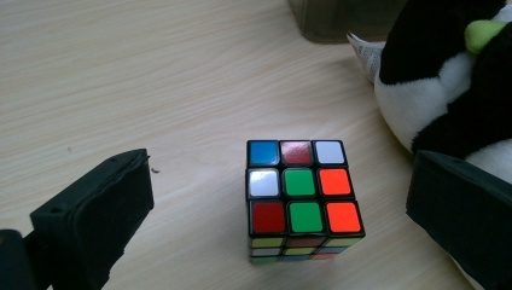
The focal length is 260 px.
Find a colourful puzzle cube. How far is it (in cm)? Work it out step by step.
Pixel: (303, 208)
Endpoints: (246, 202), (354, 196)
Size in pixels = sqrt((354 - 246)**2 + (202 - 196)**2) = 108 px
Actual size ~ 5.4 cm
Depth = focal length * actual size / size in pixels = 260 * 5.4 / 108 = 13.0 cm
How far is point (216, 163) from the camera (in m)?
0.208
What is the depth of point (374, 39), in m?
0.292
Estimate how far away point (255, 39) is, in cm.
29.7
